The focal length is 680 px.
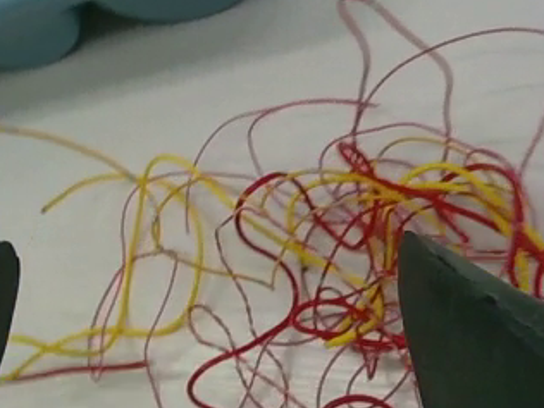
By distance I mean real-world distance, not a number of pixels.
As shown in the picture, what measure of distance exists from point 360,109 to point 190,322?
133 mm

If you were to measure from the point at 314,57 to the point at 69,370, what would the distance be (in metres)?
0.21

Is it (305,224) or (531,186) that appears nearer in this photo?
(531,186)

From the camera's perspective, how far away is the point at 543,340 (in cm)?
9.0

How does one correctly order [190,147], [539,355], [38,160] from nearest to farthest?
[539,355] → [190,147] → [38,160]

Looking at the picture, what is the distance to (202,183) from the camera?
35.9 centimetres

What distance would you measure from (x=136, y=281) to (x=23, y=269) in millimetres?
82

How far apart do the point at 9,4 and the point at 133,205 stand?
0.12 metres

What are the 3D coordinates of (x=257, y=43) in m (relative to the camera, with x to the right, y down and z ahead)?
(-0.008, -0.089, 0.375)

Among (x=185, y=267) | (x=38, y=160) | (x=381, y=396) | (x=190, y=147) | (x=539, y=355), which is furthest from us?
(x=38, y=160)

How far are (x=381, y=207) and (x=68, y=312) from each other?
0.586 ft

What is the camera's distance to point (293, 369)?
30.5 cm

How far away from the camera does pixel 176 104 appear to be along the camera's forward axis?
1.263 ft

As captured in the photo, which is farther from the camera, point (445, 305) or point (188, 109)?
point (188, 109)

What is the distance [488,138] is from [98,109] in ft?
0.75

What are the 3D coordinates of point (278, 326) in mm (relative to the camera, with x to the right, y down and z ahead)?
(2, 55, 314)

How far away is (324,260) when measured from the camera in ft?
1.04

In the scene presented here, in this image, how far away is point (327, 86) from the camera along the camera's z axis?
34.7 centimetres

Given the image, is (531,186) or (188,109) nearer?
(531,186)

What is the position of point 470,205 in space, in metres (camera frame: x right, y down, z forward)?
(0.084, 0.000, 0.295)

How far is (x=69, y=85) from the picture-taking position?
42.6 cm

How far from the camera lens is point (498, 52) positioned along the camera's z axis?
1.037 ft

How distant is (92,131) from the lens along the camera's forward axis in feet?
1.33
